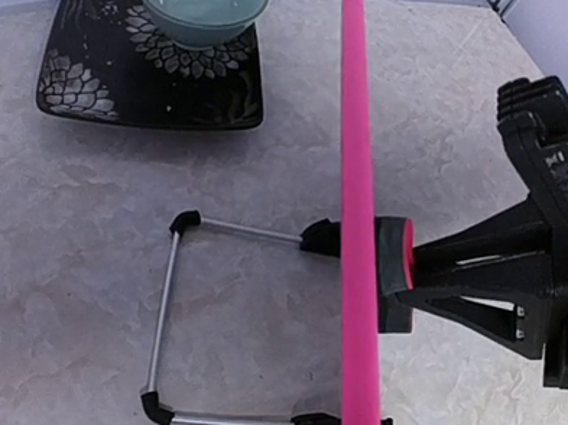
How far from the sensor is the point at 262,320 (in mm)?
363

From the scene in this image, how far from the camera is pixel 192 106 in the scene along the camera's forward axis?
1.402 feet

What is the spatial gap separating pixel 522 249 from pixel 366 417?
6.44 inches

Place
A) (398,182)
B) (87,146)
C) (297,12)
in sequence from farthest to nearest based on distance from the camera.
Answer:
(297,12), (398,182), (87,146)

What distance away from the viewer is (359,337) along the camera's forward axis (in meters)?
0.083

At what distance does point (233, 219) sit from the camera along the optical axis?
1.310 ft

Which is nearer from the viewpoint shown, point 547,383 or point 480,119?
point 547,383

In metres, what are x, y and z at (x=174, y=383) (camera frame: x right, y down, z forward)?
(-0.075, 0.112, 0.321)

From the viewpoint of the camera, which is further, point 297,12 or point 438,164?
point 297,12

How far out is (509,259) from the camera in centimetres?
20.1

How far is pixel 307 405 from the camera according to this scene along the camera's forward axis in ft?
1.114

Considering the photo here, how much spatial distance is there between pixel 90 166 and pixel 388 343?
270 mm

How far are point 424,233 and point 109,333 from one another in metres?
0.283

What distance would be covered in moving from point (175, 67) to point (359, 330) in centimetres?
40.8

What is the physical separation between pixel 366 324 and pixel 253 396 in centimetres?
27.2

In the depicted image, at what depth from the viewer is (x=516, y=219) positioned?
21.3cm

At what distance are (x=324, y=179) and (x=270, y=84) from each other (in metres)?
0.115

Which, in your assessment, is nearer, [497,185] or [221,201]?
[221,201]

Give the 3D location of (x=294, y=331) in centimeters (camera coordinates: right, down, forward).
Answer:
(0.6, 8.7, 36.6)

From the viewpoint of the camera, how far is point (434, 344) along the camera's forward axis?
0.394 m

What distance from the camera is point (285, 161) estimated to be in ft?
1.459

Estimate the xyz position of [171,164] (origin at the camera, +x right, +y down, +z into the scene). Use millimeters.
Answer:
(-92, -39, 407)

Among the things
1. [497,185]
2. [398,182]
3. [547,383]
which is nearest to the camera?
[547,383]
